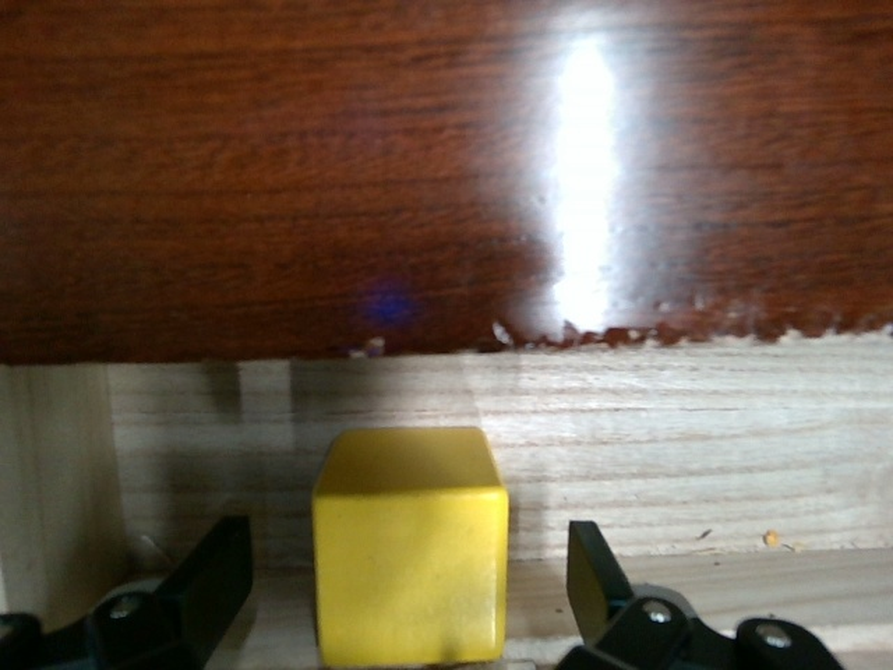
How far away from the fingertips is the yellow block at 410,501 (meters)? A rough figure will do. Format: JSON
=> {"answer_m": 0.03}
